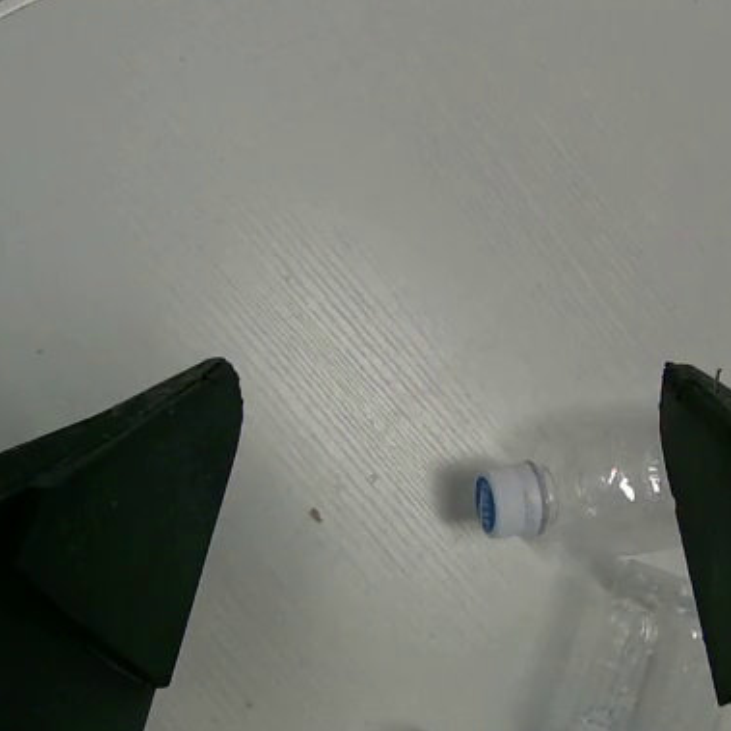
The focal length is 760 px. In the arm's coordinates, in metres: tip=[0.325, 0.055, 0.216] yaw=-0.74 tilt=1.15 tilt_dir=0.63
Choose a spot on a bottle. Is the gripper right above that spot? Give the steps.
Bottle: at (593, 494)
Where the gripper would land: (274, 424)
Error right in the image ≈ 0.155 m
Error up in the image ≈ -0.030 m
Image right, in the arm's axes = (cos(yaw), sin(yaw)) = (cos(-0.74), sin(-0.74)) = (0.738, -0.674)
Image up, in the arm's axes = (-sin(yaw), cos(yaw)) = (0.674, 0.738)
Move = error right × image right + error up × image up = 0.155 × (0.738, -0.674) + (-0.030) × (0.674, 0.738) = (0.094, -0.127) m
Goal = tip + move = (0.325, 0.055) + (0.094, -0.127) = (0.419, -0.072) m
Length of the move = √(0.094² + (-0.127)²) = 0.158 m
Lined up (within 0.02 m)? 0.158 ≥ 0.02, so no
